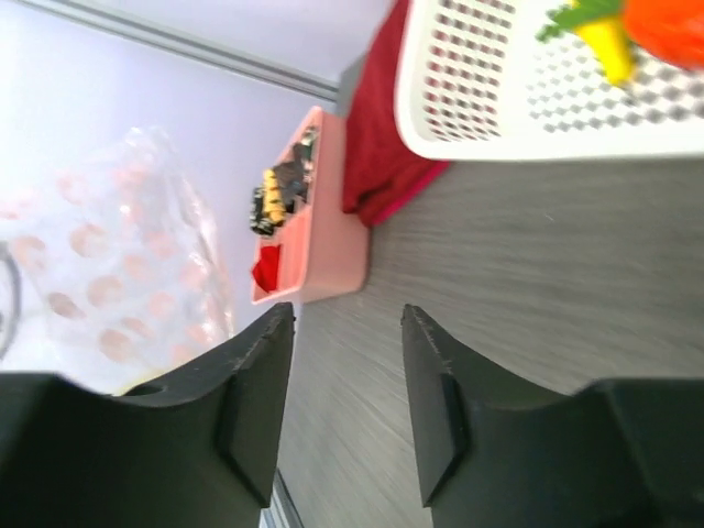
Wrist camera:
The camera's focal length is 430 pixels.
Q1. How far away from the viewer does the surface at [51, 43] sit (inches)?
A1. About 25.4 inches

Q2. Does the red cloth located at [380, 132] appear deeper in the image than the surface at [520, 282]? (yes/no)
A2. Yes

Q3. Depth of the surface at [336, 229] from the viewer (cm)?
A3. About 51.0 centimetres

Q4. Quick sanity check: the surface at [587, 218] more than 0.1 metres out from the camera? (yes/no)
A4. Yes

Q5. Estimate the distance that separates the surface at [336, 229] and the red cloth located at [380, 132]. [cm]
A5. About 12.1 centimetres

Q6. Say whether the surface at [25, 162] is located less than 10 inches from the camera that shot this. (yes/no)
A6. No

